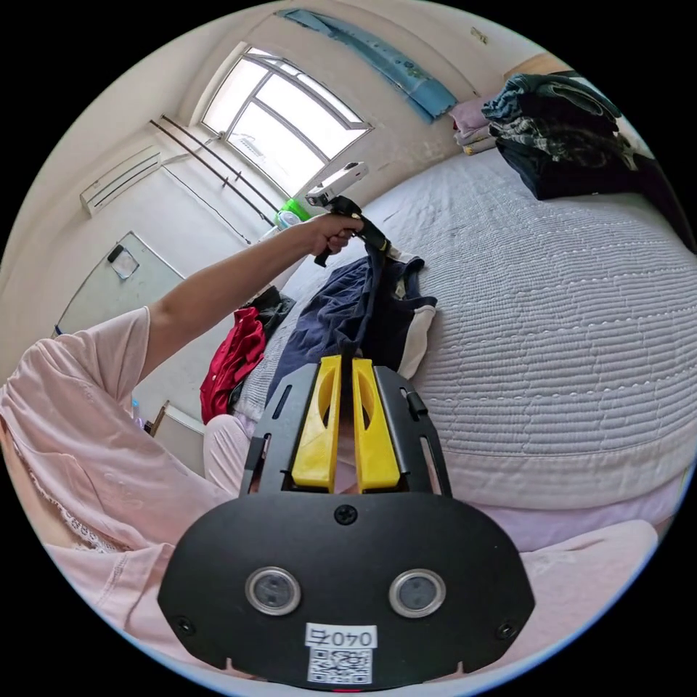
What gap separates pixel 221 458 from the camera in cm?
39.9

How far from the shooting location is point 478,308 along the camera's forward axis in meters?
0.220

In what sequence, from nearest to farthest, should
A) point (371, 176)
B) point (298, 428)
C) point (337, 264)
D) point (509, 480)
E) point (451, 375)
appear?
point (298, 428)
point (509, 480)
point (451, 375)
point (337, 264)
point (371, 176)

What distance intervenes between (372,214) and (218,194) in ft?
5.389

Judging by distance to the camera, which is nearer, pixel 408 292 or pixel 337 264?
pixel 408 292

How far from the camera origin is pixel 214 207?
1398 millimetres

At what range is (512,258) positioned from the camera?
219 millimetres

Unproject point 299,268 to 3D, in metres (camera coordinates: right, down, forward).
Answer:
(-0.383, -0.697, 1.503)

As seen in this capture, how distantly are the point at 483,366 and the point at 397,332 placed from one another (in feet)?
0.384

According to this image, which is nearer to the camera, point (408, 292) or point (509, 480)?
point (509, 480)

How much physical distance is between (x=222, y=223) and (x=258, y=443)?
224.9 centimetres

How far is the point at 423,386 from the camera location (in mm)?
221

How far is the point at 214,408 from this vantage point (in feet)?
2.187

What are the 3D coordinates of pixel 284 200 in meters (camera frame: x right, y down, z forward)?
(-0.744, -1.848, 1.930)

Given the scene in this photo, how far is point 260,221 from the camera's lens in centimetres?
173.3

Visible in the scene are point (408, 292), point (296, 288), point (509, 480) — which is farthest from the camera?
point (296, 288)

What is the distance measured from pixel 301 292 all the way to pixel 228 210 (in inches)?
62.39

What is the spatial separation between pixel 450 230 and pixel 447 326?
32.1cm

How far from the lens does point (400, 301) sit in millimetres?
282

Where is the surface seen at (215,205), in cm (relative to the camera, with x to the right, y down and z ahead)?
(-129.0, -146.9, 139.8)

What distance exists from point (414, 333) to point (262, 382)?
0.469 m

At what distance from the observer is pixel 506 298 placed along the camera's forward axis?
7.72 inches
